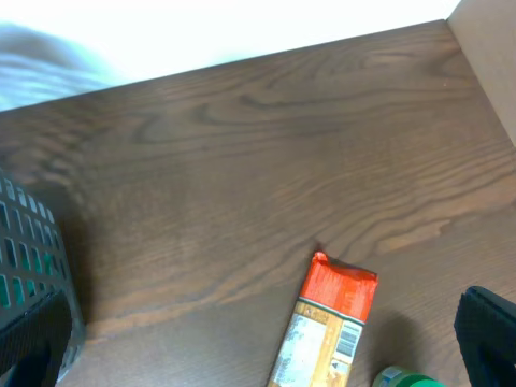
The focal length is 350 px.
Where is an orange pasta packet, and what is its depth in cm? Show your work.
Location: (314, 361)
Edge pixels: (291, 317), (357, 339)
Apparent span = sqrt((357 - 291)^2 + (339 - 317)^2) = 70 px
Physical span: about 8.4 cm
Depth = focal length * physical span / apparent span = 350 * 8.4 / 70 = 42.0 cm
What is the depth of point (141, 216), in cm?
47.4
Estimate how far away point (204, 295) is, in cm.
44.8
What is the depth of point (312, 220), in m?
0.48
